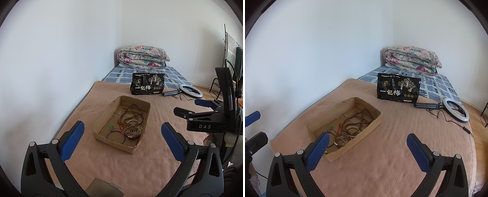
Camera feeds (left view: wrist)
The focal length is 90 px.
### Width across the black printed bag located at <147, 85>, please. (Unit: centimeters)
15.1cm

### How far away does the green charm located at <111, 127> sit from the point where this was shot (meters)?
0.375m

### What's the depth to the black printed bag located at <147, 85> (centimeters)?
60.7cm

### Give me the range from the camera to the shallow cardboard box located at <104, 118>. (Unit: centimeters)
38.6cm

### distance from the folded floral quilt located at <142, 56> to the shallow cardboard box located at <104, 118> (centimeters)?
108.4cm

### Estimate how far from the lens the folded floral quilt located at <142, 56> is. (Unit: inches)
46.9in

